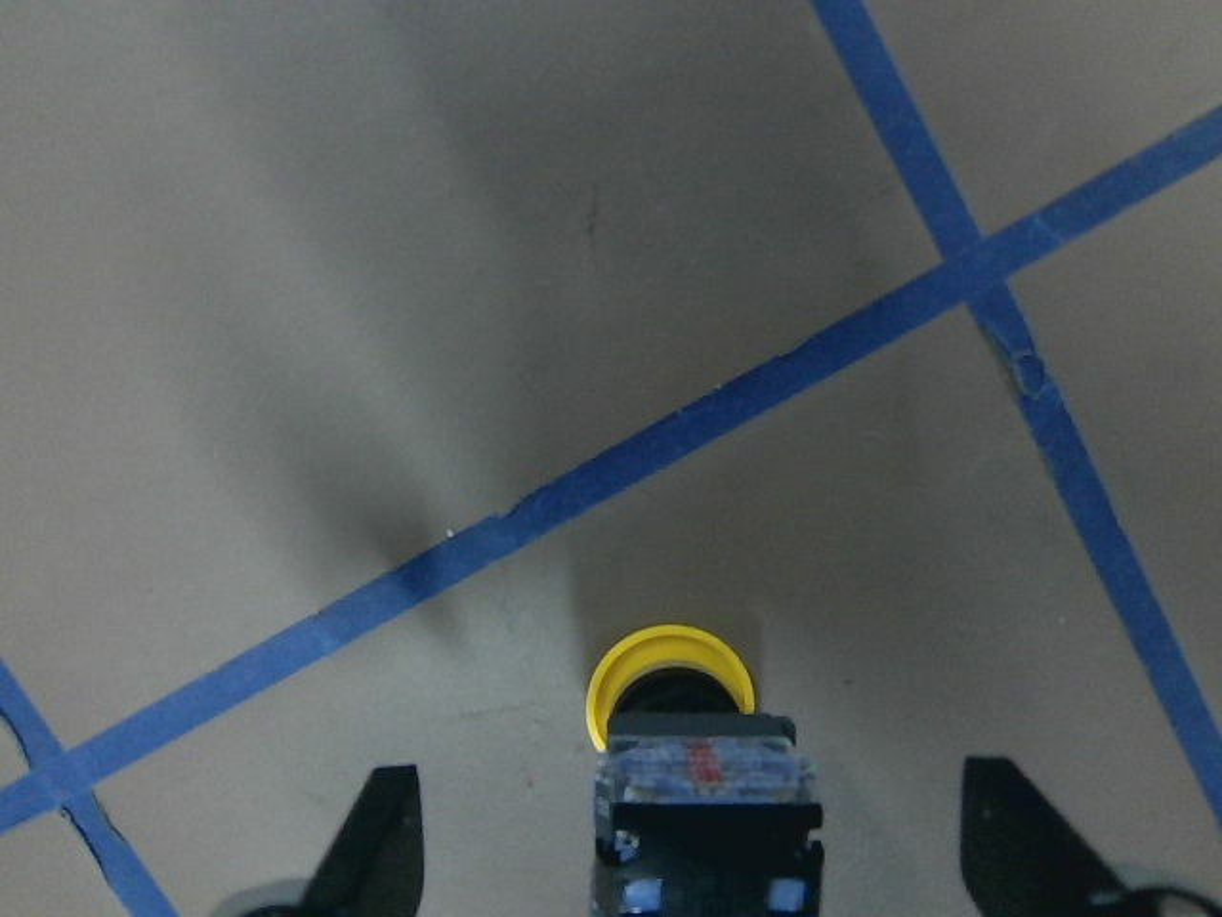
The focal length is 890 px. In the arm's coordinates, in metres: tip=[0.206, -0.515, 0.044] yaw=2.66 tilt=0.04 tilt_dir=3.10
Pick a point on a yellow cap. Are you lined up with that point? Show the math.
Yellow cap: at (659, 648)
Spot straight below the gripper: (685, 779)
Gap right in the image ~ -0.001 m
Gap up in the image ~ 0.011 m
Image right, in the arm's axes = (cos(yaw), sin(yaw)) = (cos(2.66), sin(2.66)) = (-0.886, 0.463)
Image up, in the arm's axes = (-sin(yaw), cos(yaw)) = (-0.463, -0.886)
Move = gap right * image right + gap up * image up = -0.001 * (-0.886, 0.463) + 0.011 * (-0.463, -0.886) = (-0.004, -0.010) m
New position = tip + move = (0.206, -0.515) + (-0.004, -0.010) = (0.202, -0.525) m
Length of the move = sqrt((-0.004)**2 + (-0.010)**2) = 0.011 m
Lined up (within 0.02 m)? 0.011 < 0.02, so yes
